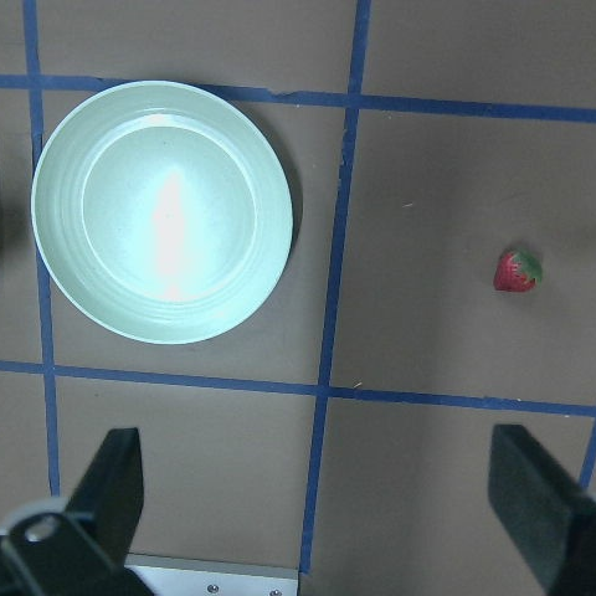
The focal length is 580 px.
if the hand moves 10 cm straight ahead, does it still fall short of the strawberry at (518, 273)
Yep.
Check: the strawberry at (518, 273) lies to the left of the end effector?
Nope.
